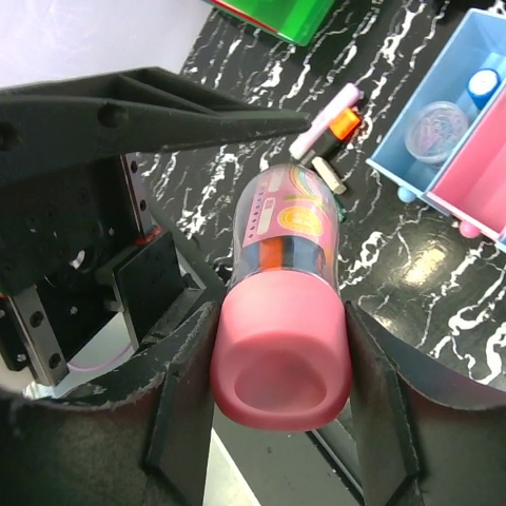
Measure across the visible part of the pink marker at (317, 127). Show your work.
Real size ~ 11.7 cm
Endpoints: (291, 154), (356, 88)
Apparent size = sqrt((356 - 291)**2 + (154 - 88)**2) = 93 px
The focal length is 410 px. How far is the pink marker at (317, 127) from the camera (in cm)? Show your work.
Distance from the camera = focal length * real size / apparent size = 410 * 11.7 / 93 = 51.6 cm
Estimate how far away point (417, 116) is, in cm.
41.4
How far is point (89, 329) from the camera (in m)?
0.187
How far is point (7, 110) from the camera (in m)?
0.112
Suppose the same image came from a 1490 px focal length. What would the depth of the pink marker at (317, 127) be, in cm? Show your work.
Distance from the camera = focal length * real size / apparent size = 1490 * 11.7 / 93 = 187.5 cm
